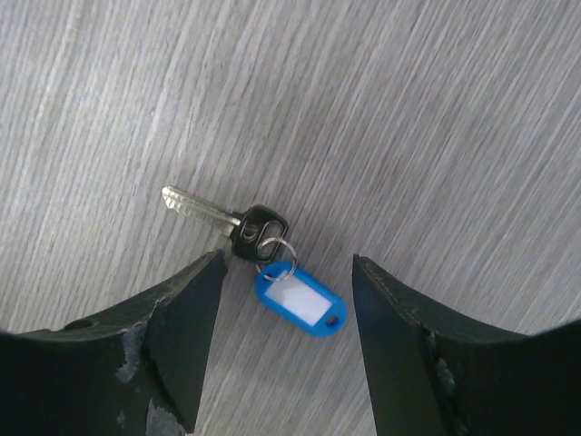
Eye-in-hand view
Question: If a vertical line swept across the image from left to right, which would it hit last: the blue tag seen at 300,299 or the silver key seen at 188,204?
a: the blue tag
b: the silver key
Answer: a

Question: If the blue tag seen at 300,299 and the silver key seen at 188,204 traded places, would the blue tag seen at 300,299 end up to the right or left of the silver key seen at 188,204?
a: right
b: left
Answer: b

